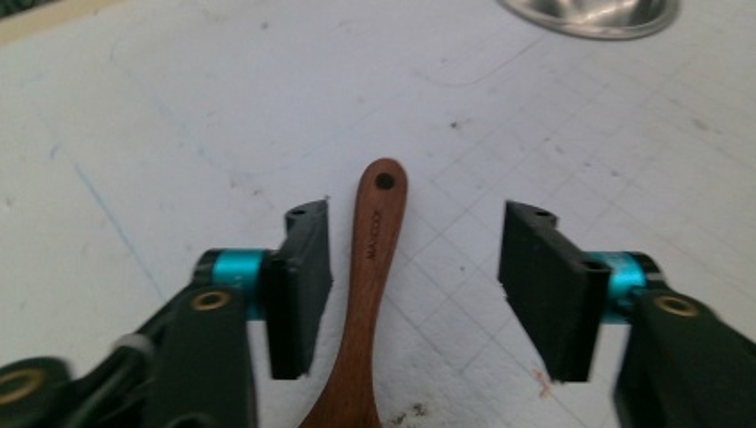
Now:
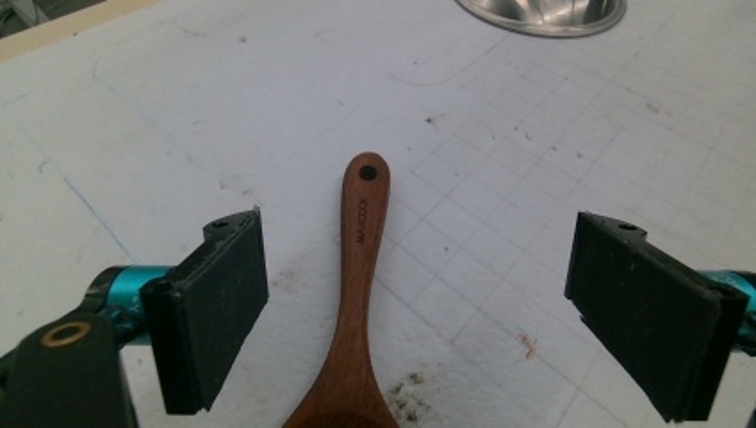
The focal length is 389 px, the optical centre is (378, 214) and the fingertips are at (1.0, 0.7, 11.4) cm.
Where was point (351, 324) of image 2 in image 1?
[354, 348]
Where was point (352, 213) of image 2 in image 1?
[364, 225]
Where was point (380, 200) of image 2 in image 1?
[396, 213]
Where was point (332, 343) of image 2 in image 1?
[335, 364]
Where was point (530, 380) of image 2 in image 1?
[542, 422]
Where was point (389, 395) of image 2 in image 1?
[390, 424]
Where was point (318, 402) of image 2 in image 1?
[317, 426]
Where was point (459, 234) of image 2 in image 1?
[477, 253]
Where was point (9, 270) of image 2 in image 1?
[15, 259]
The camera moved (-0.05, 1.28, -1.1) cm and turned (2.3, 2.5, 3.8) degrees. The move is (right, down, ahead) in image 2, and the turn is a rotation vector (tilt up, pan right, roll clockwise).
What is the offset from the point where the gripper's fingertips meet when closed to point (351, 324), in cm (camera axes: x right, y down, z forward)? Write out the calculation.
In image 1: (354, 348)
Lens distortion: small
Without the rotation = (354, 348) rotated by (-2.3, -2.5, -3.8) degrees = (346, 368)
Disparity in y = 368 - 324 = 44 px
Pixels from centre = 368 - 214 = 154 px
Depth = (focal length * move down - pixels from centre * move ahead) / disparity = (389 * 1.28 - 154 * (-1.1)) / 44 = (497.92 - (-169.4)) / 44 = 667.32 / 44 = 15.2 cm
Right of the camera = (x - centre x) * depth / focal length = (351 - 378) * 15.2 / 389 = -1.1 cm
Down from the camera = (y - centre y) * depth / focal length = (324 - 214) * 15.2 / 389 = 4.3 cm
From the fingertips = (right, down, depth) - fingertips = (-1.1, 4.3, 15.2) - (1.0, 0.7, 11.4) = (-2.1, 3.6, 3.8) cm
If I closed now, would that point be between the fingertips? no
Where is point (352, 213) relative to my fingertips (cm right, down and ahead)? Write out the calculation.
In image 1: (364, 225)
Lens distortion: small
Without the rotation = (364, 225) rotated by (-2.3, -2.5, -3.8) degrees = (348, 242)
Disparity in y = 242 - 213 = 29 px
Pixels from centre = 242 - 214 = 28 px
Depth = (focal length * move down - pixels from centre * move ahead) / disparity = (389 * 1.28 - 28 * (-1.1)) / 29 = (497.92 - (-30.8)) / 29 = 528.72 / 29 = 18.2 cm
Right of the camera = (x - centre x) * depth / focal length = (352 - 378) * 18.2 / 389 = -1.2 cm
Down from the camera = (y - centre y) * depth / focal length = (213 - 214) * 18.2 / 389 = 0.0 cm
From the fingertips = (right, down, depth) - fingertips = (-1.2, 0.0, 18.2) - (1.0, 0.7, 11.4) = (-2.2, -0.7, 6.8) cm
If I closed now, would that point be between the fingertips? no
